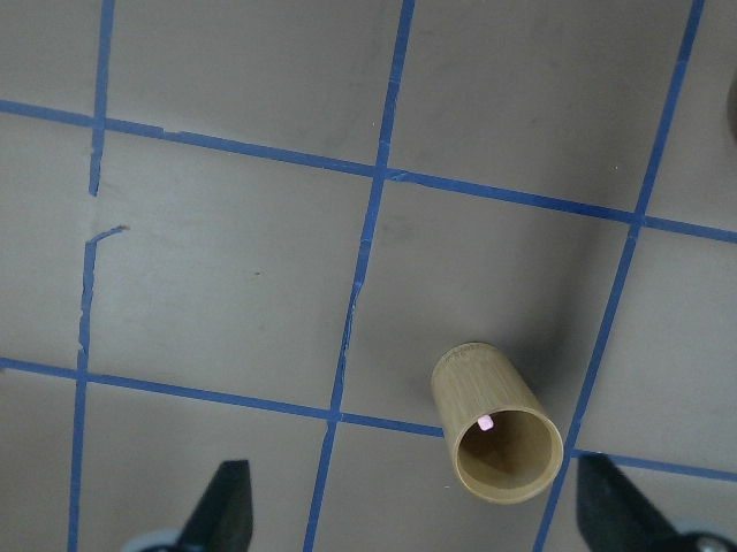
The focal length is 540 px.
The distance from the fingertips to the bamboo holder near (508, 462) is 31.4 cm.
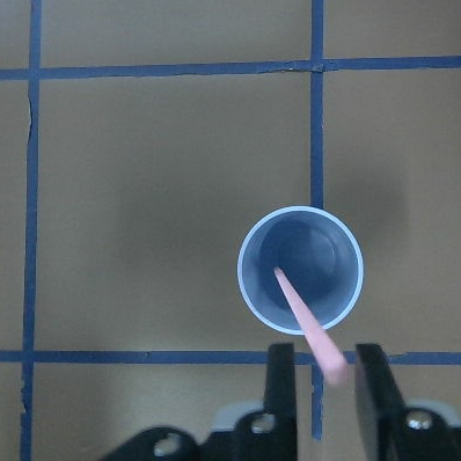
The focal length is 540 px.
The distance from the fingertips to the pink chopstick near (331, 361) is 7.3 cm.
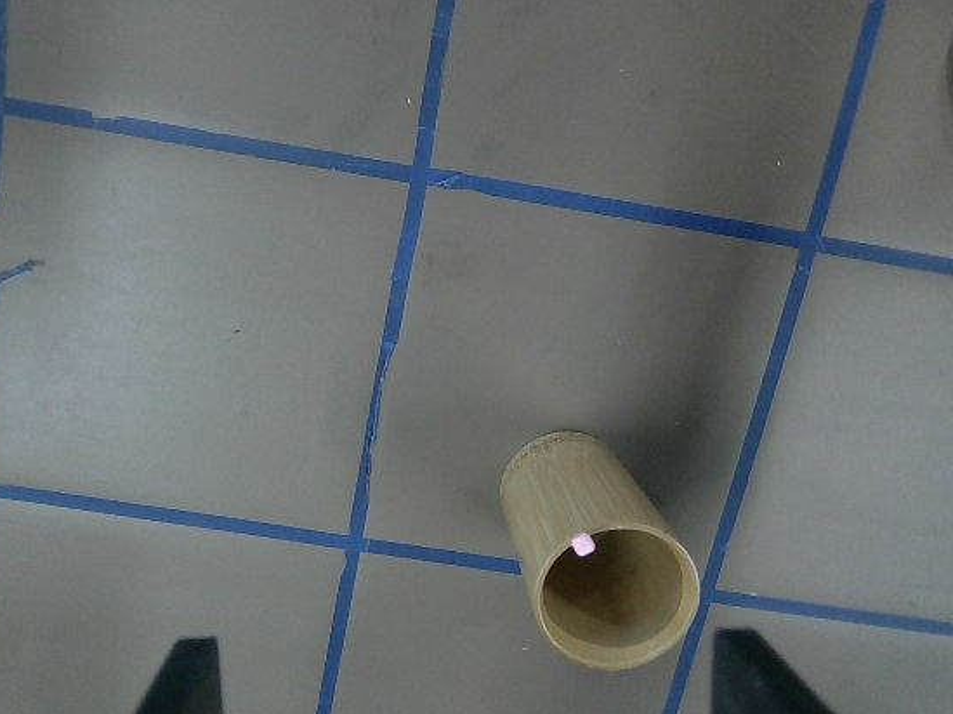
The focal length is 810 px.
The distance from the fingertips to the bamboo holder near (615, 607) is 31.5 cm.
